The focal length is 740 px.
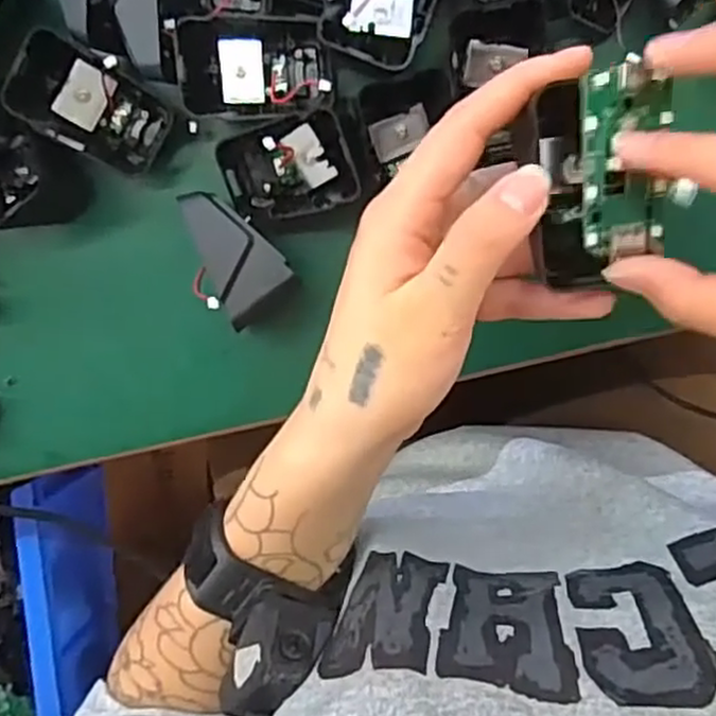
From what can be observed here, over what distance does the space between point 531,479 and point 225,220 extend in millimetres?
216

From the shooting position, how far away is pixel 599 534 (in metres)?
0.32

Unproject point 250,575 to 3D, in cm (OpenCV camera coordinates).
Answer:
(-4.2, 8.8, 30.7)

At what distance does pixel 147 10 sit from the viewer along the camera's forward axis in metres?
0.33

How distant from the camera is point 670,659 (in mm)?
231

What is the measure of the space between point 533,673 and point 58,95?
0.33 m

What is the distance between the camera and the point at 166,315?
39.9 cm

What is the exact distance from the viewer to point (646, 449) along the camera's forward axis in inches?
18.12

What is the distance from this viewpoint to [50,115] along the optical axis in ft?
1.18

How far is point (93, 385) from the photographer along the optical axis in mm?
408

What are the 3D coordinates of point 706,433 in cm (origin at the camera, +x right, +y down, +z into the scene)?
(23.5, 5.0, 48.0)

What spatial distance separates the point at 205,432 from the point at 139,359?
0.173 ft

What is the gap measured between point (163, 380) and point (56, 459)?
0.247 ft

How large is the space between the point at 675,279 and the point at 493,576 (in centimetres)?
13.7

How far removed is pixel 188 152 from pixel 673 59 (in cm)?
25.1

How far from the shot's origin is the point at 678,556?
0.27 m

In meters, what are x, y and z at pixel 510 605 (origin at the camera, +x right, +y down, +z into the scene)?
(0.056, 0.089, 0.265)

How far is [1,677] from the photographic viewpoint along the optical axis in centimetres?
79.5
